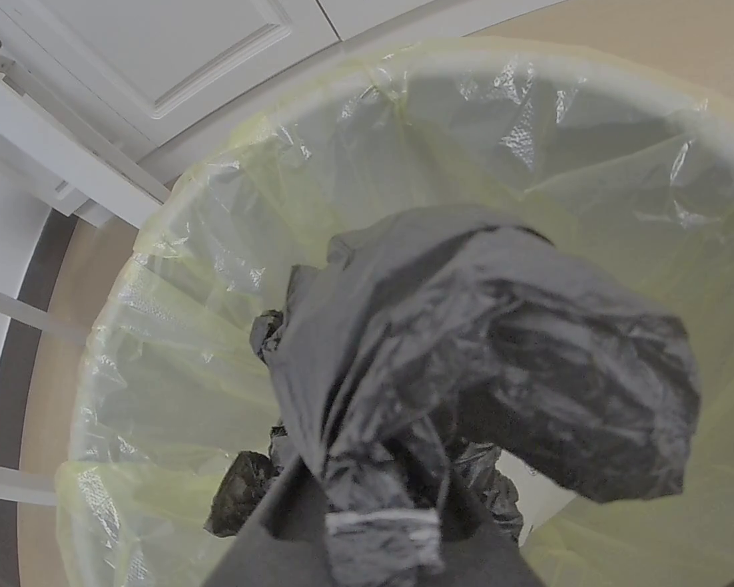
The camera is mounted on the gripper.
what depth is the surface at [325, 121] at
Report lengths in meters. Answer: 0.119 meters, roughly.
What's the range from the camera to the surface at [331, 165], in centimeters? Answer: Somewhere near 13.6 centimeters.
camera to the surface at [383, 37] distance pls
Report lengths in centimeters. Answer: Close to 42.9 centimeters.
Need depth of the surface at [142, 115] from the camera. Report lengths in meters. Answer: Roughly 0.486 meters from the viewpoint.
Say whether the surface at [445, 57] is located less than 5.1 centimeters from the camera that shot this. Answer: no
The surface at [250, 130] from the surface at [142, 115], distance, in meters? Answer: I get 0.558 meters.
